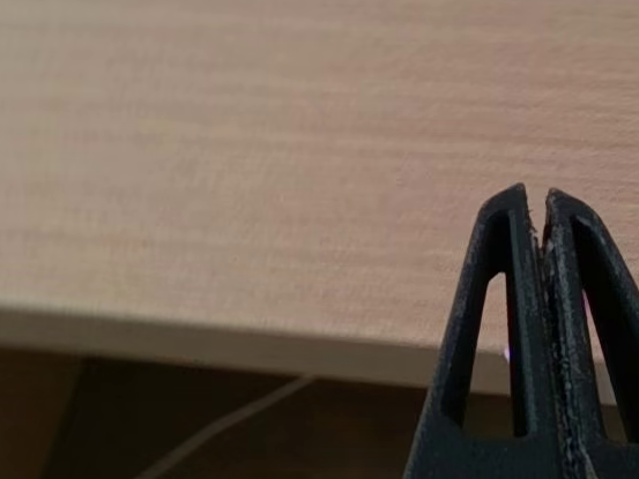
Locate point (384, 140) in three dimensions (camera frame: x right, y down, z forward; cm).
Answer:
(2.1, -3.1, 23.5)

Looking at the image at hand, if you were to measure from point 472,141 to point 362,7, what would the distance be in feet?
0.211

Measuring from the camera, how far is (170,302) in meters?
0.237

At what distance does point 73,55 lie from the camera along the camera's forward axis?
10.80 inches

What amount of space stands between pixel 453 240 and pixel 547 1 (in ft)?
0.299

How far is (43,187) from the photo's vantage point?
0.260 meters

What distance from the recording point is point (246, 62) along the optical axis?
10.15 inches

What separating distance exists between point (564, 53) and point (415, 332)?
103 millimetres

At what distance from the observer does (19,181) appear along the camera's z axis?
10.36 inches

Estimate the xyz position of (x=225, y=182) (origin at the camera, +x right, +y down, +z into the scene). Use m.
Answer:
(-0.027, -0.018, 0.244)

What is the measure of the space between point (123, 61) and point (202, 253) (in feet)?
0.252

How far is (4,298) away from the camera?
0.252 metres

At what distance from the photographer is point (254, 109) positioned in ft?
0.822

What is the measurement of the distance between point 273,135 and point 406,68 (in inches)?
1.89

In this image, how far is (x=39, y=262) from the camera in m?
0.253

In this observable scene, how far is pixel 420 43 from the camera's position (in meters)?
0.246

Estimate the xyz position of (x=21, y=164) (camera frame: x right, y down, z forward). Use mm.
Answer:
(-94, -24, 265)

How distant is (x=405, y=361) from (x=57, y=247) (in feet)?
0.374
